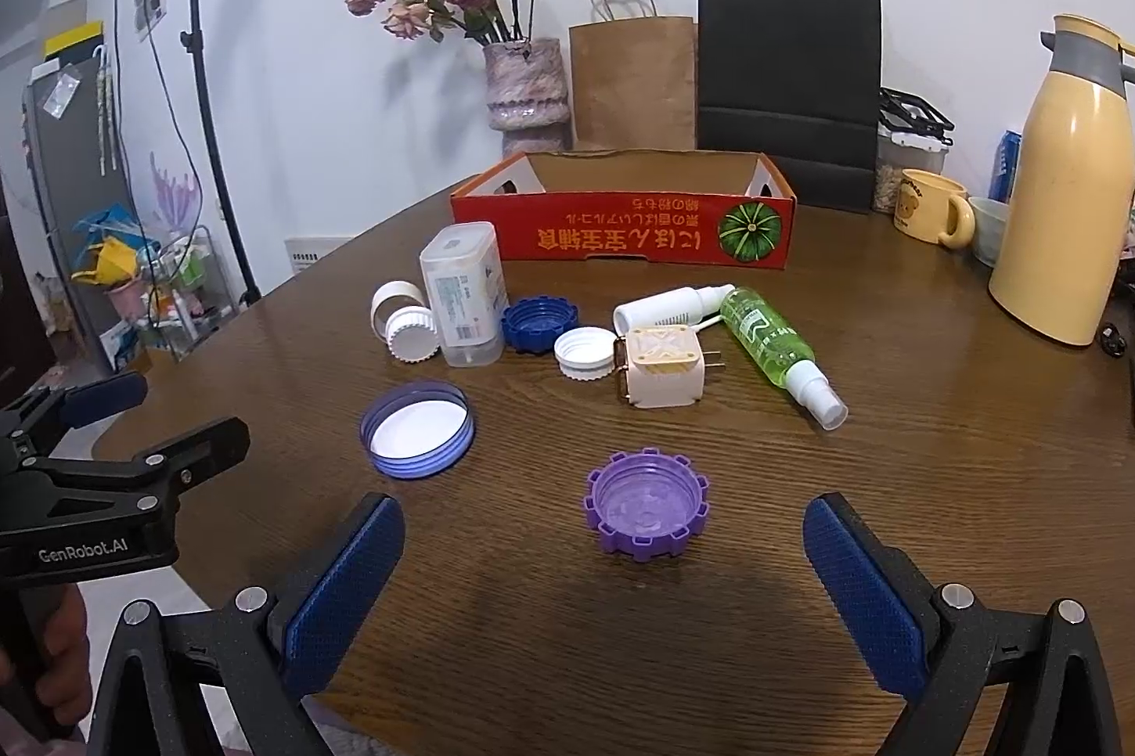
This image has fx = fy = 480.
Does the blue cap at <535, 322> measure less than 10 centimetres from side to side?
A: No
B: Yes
B
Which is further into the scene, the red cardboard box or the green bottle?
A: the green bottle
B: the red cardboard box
B
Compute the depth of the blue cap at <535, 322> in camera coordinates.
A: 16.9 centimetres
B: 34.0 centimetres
B
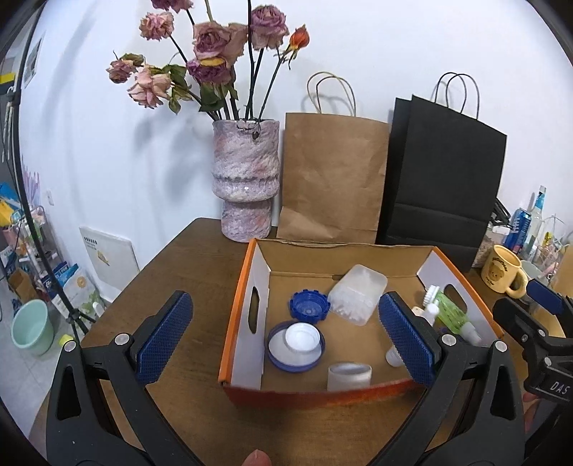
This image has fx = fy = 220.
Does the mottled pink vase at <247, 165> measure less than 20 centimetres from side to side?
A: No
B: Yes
B
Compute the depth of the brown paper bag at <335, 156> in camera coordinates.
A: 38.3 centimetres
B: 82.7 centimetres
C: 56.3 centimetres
A
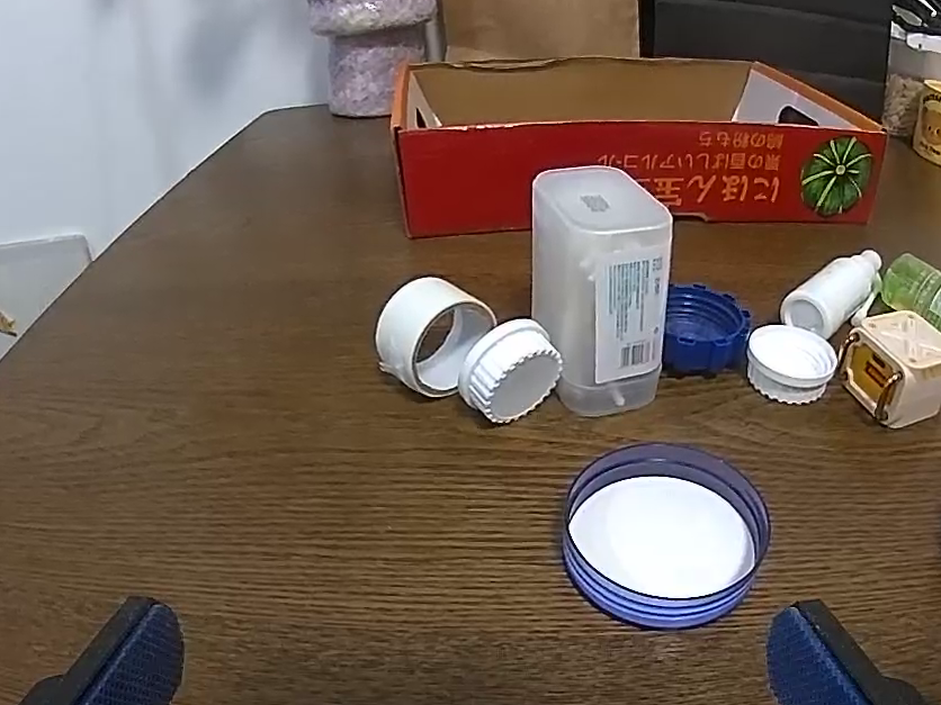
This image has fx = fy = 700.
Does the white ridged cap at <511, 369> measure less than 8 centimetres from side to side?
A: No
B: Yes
B
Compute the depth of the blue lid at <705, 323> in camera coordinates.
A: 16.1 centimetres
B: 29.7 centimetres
B
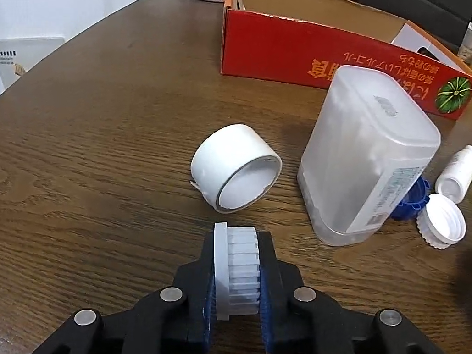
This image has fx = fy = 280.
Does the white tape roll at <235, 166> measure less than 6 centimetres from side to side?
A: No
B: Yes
B
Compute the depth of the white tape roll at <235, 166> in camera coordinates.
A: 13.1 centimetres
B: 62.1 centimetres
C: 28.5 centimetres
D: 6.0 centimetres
A
